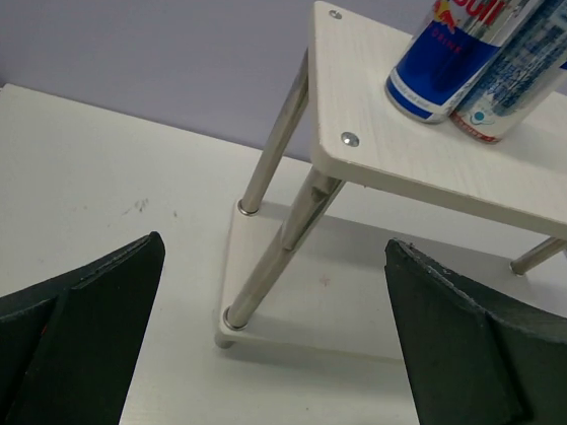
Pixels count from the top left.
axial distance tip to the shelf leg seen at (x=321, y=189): 0.09m.
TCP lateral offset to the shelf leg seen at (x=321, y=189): Right: 0.03m.
